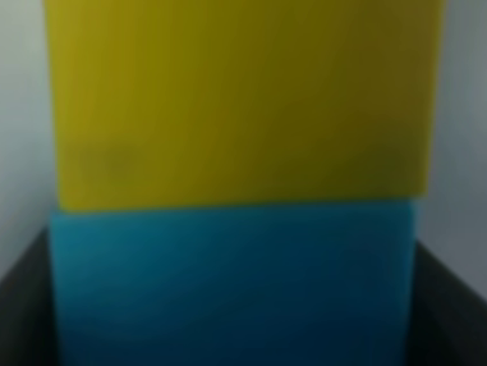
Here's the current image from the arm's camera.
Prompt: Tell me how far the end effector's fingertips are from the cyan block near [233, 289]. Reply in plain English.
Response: The distance from the fingertips to the cyan block near [233, 289] is 2.4 cm.

